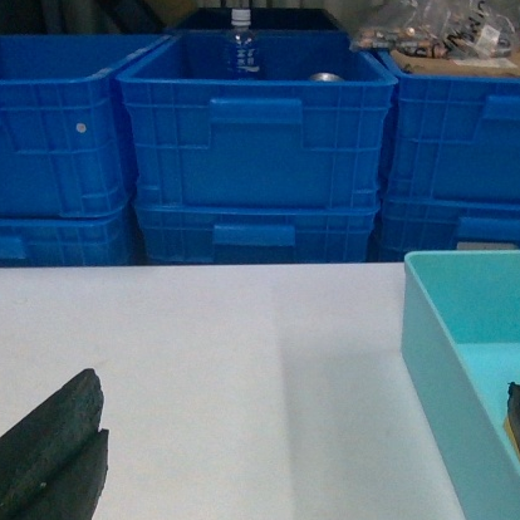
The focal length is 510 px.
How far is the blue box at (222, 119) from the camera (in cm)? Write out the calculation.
Real span ≈ 28.5 cm
Endpoints: (132, 119), (383, 121)
Span in the image = √((383 − 132)² + (121 − 119)²) = 251 px
Distance = focal length × real span ÷ span in the image = 510 × 28.5 ÷ 251 = 57.9 cm
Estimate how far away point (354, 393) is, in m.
0.433
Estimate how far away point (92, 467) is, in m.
0.093
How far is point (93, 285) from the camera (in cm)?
57.6
